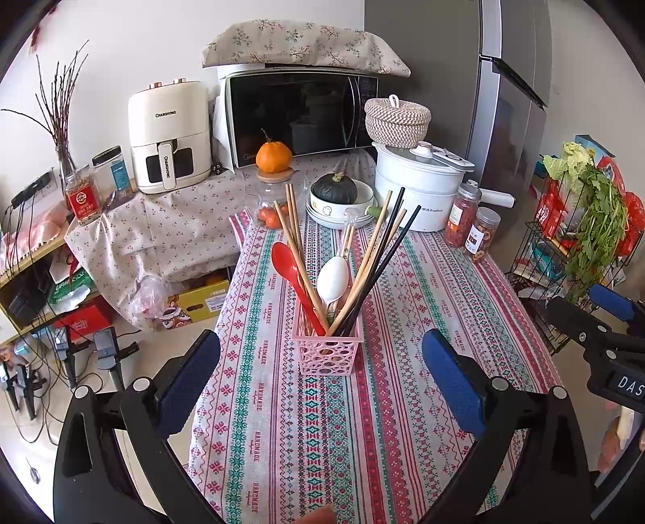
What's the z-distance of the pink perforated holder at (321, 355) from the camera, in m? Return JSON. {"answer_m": 0.281}
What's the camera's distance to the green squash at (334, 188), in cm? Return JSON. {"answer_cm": 53.4}
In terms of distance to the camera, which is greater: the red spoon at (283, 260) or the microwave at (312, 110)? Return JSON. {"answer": "microwave"}
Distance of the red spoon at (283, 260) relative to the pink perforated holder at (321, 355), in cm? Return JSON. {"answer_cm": 12.0}
